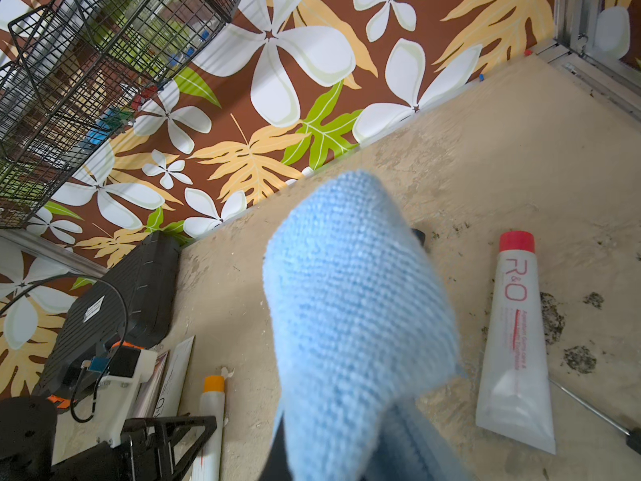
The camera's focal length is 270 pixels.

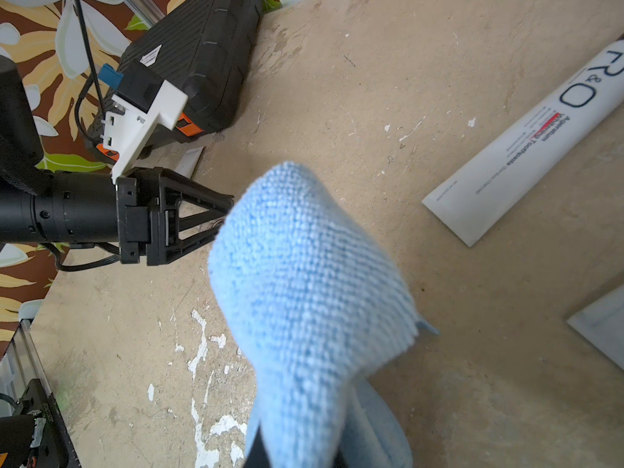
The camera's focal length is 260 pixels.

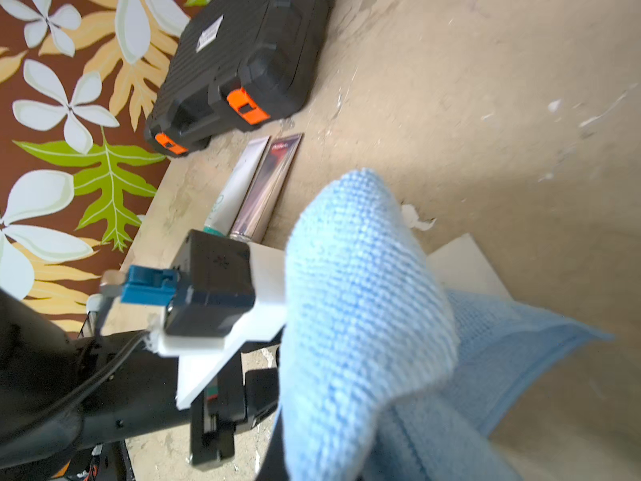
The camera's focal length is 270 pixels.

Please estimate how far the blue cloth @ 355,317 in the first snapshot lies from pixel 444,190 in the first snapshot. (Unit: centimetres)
35.4 cm
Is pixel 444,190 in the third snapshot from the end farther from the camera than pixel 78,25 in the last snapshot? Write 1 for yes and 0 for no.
0
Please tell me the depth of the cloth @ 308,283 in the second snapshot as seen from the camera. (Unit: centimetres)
5.6 cm
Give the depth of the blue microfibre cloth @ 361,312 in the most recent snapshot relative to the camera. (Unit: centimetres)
6.0 cm
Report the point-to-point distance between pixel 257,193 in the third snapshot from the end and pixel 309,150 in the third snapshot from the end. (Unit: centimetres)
16.3 cm
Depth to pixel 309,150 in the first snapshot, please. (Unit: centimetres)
55.5 cm
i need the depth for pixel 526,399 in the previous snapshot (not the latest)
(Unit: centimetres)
16.5 cm
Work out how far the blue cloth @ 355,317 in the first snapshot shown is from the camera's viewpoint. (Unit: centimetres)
5.8 cm
